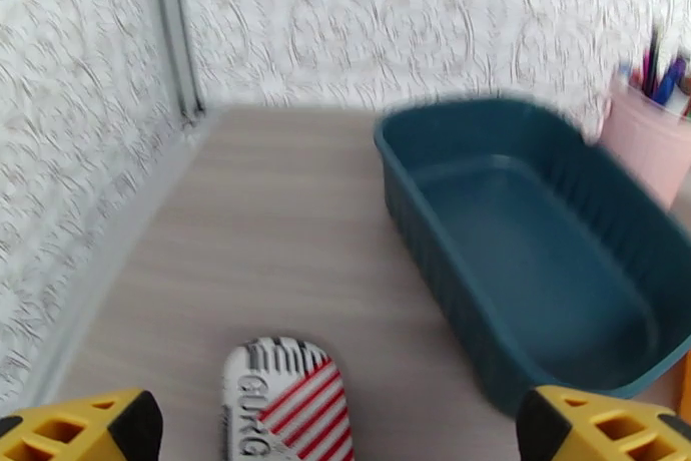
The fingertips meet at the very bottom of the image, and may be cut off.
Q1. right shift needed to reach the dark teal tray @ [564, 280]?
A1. Yes

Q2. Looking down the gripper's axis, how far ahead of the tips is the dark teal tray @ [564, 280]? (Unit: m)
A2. Approximately 0.148m

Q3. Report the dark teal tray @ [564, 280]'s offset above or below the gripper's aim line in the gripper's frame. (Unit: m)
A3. 0.069m down

